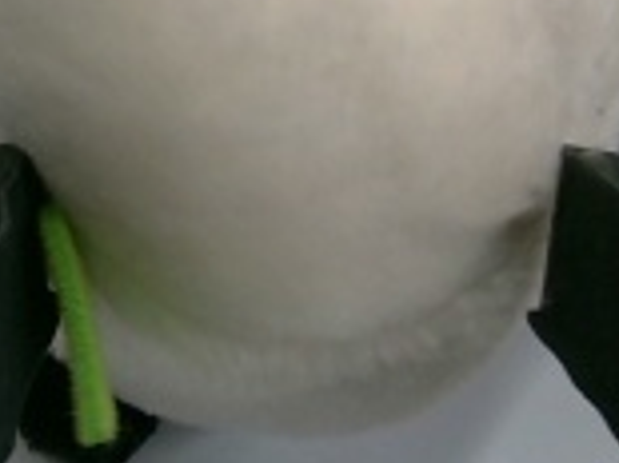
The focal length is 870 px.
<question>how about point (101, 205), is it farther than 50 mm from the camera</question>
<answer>yes</answer>
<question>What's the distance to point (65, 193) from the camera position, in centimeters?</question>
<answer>The camera is 9.3 cm from point (65, 193).</answer>
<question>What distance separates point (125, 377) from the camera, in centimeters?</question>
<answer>Its depth is about 12.7 cm.</answer>
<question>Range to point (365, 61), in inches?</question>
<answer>Around 3.8 in.</answer>
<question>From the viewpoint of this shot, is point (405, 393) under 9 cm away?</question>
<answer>no</answer>
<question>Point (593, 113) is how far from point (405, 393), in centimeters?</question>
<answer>Roughly 4.8 cm in a straight line.</answer>
